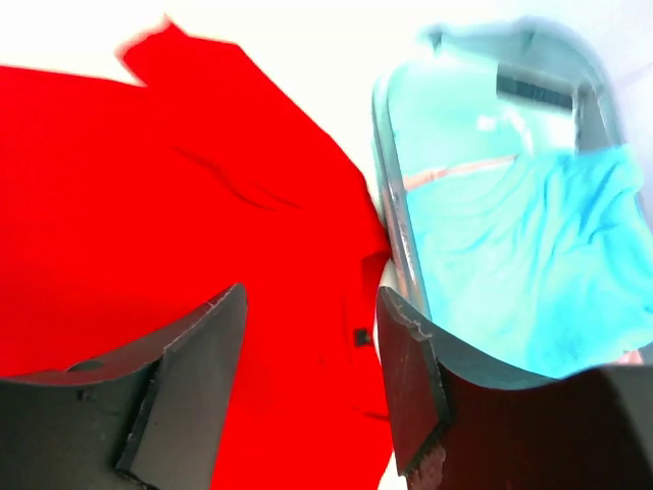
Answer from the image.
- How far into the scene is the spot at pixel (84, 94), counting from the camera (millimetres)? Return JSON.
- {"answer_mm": 335}
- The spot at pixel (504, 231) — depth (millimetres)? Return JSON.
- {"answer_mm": 394}
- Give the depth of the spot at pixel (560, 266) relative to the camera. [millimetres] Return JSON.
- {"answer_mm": 394}
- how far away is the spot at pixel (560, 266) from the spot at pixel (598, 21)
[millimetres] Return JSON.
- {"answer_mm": 335}
